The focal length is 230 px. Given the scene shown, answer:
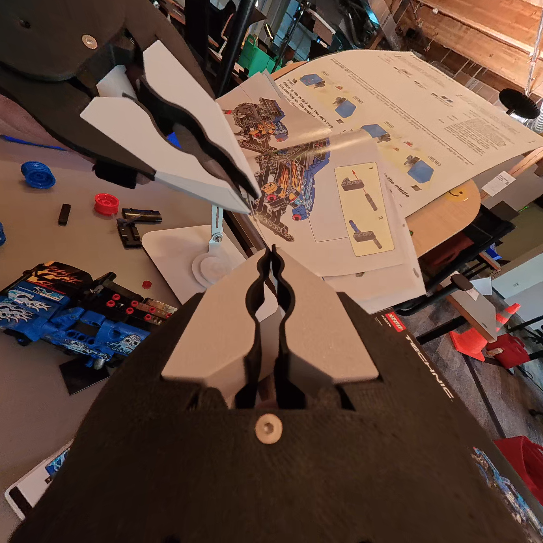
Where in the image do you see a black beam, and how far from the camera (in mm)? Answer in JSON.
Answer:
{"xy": [141, 214], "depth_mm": 386}

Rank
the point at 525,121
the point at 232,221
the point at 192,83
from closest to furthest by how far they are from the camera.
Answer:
the point at 192,83 → the point at 232,221 → the point at 525,121

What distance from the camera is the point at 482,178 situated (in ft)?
15.958

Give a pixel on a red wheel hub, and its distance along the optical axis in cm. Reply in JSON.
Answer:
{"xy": [106, 203], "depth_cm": 35.6}

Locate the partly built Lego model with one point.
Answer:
[82, 323]

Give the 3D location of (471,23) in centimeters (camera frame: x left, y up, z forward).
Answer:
(-346.4, 428.6, 394.4)

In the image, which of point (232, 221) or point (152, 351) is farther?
point (232, 221)

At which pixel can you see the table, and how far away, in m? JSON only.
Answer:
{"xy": [44, 411], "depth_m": 0.199}

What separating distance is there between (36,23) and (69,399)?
0.269 meters

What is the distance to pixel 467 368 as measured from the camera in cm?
240.9

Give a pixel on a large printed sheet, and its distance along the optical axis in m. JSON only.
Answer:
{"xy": [411, 117], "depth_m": 0.289}

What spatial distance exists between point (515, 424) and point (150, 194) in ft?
11.399

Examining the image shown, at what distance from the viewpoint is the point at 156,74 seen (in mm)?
130

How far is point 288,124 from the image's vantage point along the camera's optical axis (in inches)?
10.32

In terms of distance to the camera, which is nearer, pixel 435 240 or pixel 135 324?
pixel 135 324

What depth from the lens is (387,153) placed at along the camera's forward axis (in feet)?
0.869

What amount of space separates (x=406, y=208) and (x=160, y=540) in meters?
0.279

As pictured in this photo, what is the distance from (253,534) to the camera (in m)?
0.037

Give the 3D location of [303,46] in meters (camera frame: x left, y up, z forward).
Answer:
(-0.682, 4.829, 4.884)

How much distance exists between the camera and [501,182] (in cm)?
452.5

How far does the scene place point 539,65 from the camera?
12.340 feet

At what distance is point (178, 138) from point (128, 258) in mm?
234

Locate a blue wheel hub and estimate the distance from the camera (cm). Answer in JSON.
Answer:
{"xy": [38, 174], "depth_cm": 32.4}
